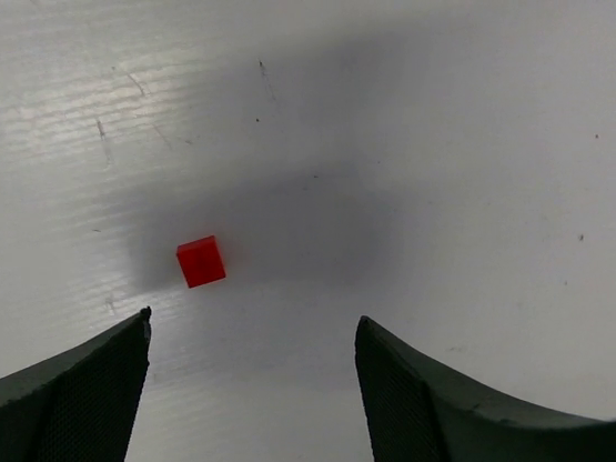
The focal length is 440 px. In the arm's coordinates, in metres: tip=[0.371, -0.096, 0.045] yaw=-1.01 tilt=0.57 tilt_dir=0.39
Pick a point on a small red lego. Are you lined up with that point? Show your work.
Small red lego: at (199, 255)
Spot straight below the gripper: (245, 281)
Offset right in the image ≈ -0.018 m
Offset up in the image ≈ 0.014 m
Image right, in the arm's axes = (cos(yaw), sin(yaw)) = (cos(-1.01), sin(-1.01)) = (0.532, -0.847)
Image up, in the arm's axes = (-sin(yaw), cos(yaw)) = (0.847, 0.532)
Move = offset right * image right + offset up * image up = -0.018 * (0.532, -0.847) + 0.014 * (0.847, 0.532) = (0.002, 0.023) m
Target = tip + move = (0.371, -0.096) + (0.002, 0.023) = (0.373, -0.073) m
Distance to move = sqrt(0.002^2 + 0.023^2) = 0.023 m
Lined up (within 0.02 m)? 0.023 >= 0.02, so no
